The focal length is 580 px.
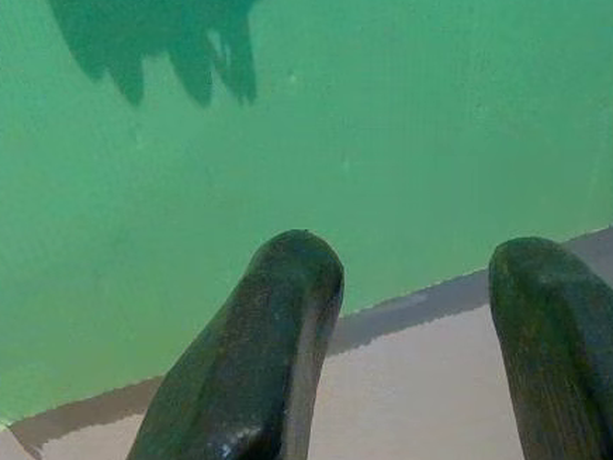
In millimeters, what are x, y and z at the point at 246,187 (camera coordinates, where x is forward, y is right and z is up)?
(220, -22, 16)

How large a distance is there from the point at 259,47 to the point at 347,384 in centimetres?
22.5

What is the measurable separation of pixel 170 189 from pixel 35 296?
6.4 cm

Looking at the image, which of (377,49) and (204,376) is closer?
(204,376)

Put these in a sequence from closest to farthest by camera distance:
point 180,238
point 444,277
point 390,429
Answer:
point 180,238 → point 444,277 → point 390,429

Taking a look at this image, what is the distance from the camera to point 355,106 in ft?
0.70

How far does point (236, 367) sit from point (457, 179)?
0.695 feet

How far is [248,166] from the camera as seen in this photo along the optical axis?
0.21 meters

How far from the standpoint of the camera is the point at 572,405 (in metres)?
0.06

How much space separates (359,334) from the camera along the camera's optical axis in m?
0.32

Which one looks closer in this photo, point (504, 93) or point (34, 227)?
point (34, 227)

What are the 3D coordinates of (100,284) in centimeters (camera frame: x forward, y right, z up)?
(22.5, -7.7, -2.1)

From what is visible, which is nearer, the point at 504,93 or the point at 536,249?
the point at 536,249

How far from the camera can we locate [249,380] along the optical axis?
64mm

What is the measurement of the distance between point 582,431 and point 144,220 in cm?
17.8

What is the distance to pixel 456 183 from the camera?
261 mm

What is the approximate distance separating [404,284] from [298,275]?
0.719 ft

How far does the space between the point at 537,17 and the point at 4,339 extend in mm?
242

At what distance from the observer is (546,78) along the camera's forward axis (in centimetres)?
23.9

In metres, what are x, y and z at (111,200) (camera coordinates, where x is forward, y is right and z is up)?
(0.204, -0.067, 0.010)

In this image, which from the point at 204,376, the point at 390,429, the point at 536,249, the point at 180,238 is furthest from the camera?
the point at 390,429

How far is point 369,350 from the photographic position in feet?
1.09

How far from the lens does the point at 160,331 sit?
251 mm
